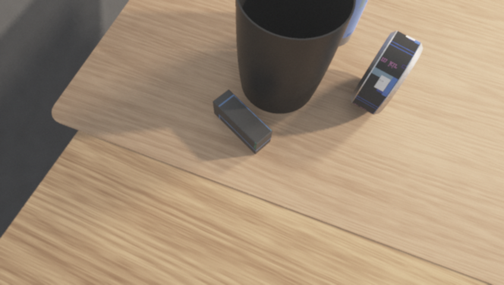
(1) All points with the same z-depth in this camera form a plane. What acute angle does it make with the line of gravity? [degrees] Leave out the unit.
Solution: 66
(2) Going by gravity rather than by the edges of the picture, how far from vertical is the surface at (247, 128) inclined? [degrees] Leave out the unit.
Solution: 90
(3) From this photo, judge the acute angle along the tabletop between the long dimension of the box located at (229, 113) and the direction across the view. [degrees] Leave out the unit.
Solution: 47
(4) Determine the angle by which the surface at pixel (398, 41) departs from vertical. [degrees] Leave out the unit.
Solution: 83
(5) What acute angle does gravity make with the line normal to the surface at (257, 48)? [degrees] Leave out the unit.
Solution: 89
